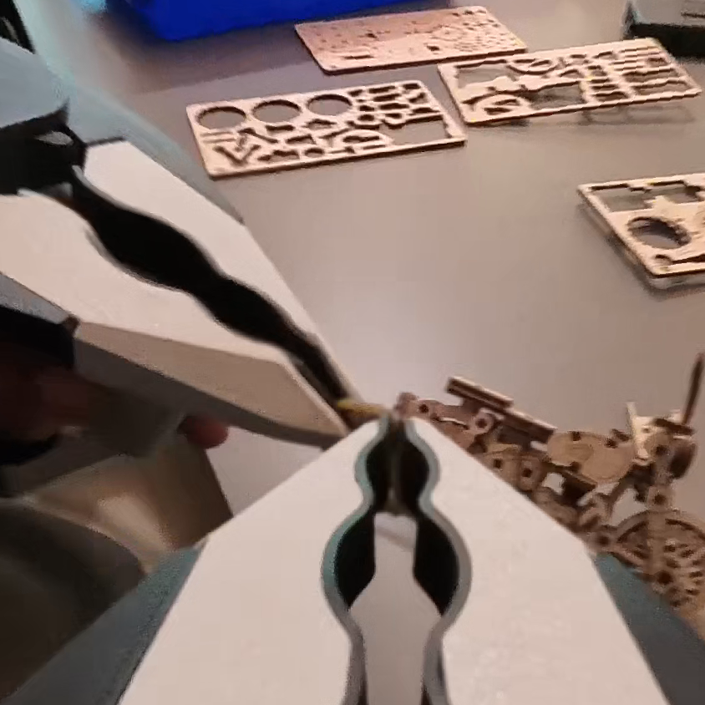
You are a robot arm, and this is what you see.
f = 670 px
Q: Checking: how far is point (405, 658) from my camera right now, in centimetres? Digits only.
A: 20.6
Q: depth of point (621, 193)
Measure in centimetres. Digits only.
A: 42.1
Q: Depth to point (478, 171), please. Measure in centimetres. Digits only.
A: 44.1
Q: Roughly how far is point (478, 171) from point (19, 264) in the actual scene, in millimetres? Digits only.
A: 336
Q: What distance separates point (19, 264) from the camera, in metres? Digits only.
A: 0.154
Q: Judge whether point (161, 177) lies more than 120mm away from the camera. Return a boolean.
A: True
